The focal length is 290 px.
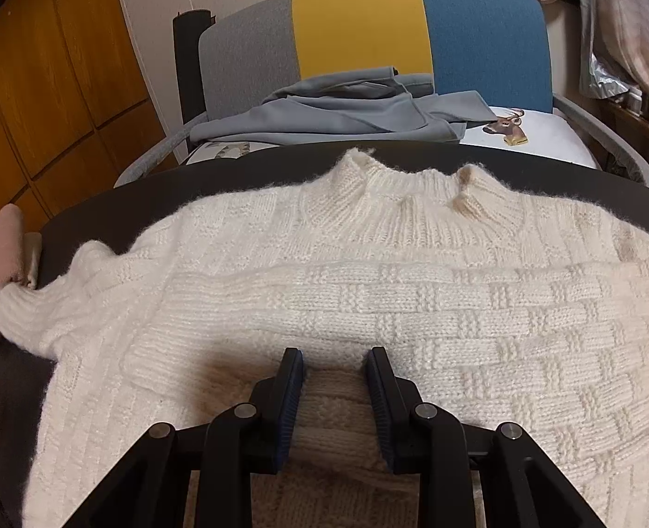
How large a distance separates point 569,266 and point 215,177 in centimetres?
37.1

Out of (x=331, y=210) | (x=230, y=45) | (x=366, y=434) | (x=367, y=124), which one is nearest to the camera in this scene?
(x=366, y=434)

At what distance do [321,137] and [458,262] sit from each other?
0.504 m

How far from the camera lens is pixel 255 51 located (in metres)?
0.696

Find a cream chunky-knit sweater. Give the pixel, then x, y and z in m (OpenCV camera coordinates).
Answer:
(380, 290), at (0.027, 0.013, 0.137)

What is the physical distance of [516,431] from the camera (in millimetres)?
57

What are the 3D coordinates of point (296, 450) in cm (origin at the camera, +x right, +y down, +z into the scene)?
(-1.1, 7.1, 9.3)

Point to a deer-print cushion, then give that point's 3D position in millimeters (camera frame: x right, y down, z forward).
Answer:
(534, 134), at (455, -293, 456)

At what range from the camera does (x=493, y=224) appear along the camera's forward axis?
6.35 inches

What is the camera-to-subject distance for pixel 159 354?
5.14 inches

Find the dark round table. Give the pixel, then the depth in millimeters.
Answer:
[101, 206], 410 millimeters

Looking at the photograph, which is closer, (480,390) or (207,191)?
(480,390)

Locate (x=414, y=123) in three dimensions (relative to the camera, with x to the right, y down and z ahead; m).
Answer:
(0.181, -0.290, 0.517)

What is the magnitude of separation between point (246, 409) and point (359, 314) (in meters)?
0.071

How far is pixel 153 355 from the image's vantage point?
13.0cm

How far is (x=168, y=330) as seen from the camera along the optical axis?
5.59 inches

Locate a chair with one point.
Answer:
(362, 25)

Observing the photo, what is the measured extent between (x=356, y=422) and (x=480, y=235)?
0.428ft

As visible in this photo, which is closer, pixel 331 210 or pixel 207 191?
pixel 331 210

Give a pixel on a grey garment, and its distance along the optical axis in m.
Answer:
[357, 113], 0.584 m

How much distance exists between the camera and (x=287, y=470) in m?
0.089

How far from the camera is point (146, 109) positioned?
1082 millimetres
